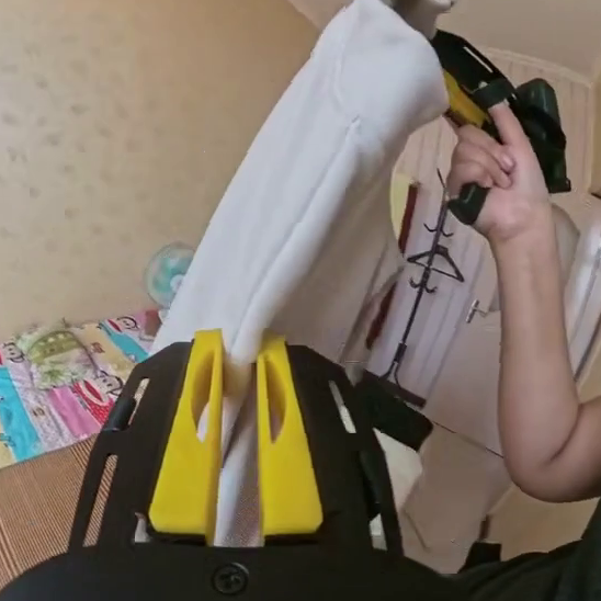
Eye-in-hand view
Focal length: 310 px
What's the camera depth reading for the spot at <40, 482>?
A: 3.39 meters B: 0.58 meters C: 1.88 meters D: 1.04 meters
B
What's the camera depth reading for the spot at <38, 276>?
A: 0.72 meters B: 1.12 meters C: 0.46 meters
B
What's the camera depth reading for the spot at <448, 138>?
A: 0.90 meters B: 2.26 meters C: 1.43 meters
B
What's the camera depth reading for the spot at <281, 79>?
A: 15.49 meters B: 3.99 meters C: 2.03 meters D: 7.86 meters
C
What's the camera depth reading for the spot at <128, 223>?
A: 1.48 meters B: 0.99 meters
A
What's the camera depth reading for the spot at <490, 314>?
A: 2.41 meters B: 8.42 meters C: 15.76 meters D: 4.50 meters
A
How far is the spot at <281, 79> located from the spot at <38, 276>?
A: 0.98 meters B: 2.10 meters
B
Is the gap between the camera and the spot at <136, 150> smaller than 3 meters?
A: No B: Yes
B
